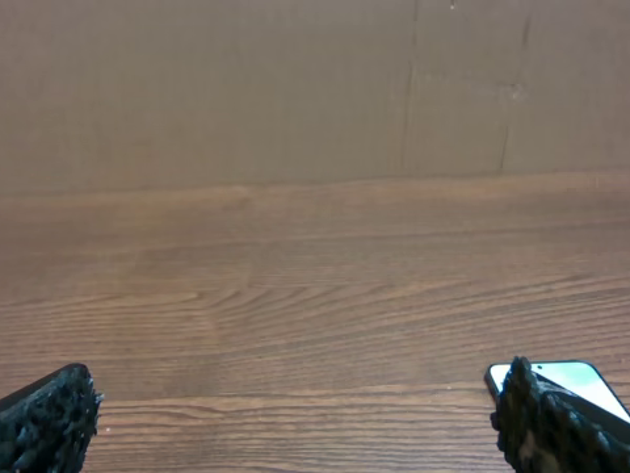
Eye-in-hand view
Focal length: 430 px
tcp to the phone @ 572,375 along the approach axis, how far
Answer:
approximately 15.0 centimetres
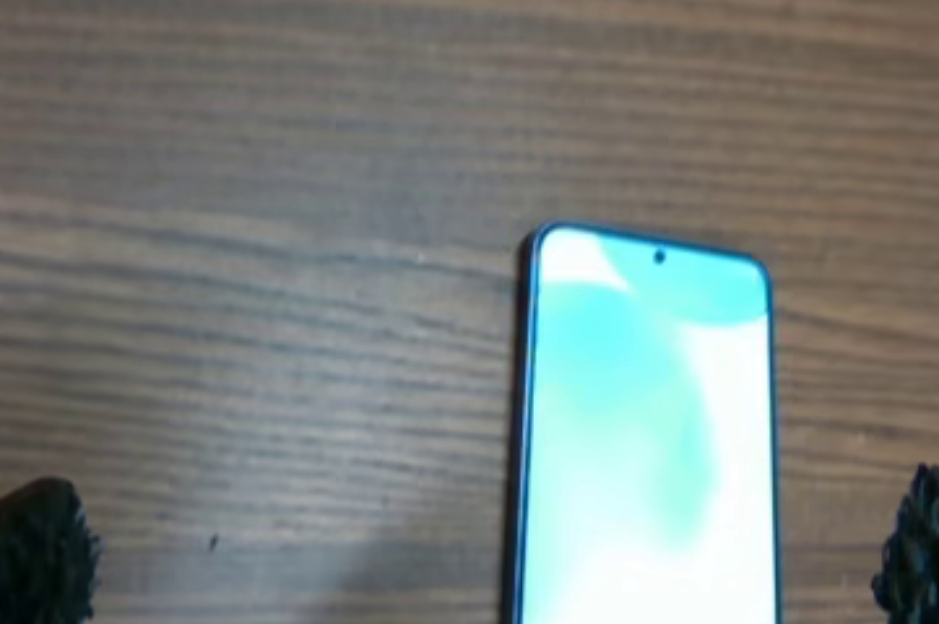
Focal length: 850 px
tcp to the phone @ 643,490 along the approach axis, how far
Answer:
approximately 9.3 centimetres
